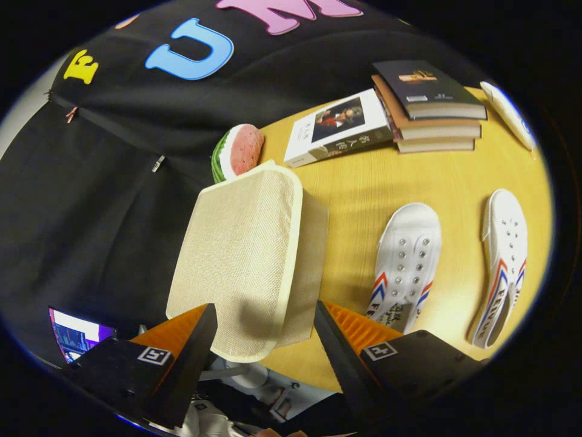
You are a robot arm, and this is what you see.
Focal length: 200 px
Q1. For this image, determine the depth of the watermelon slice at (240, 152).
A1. About 20.9 in

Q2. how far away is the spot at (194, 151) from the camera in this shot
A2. About 37.0 in

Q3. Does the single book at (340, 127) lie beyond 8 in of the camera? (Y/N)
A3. Y

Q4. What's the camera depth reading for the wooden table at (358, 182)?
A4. About 14.9 in

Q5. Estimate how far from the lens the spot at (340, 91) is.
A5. About 22.8 in

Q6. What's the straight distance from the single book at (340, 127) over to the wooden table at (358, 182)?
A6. About 5.5 in

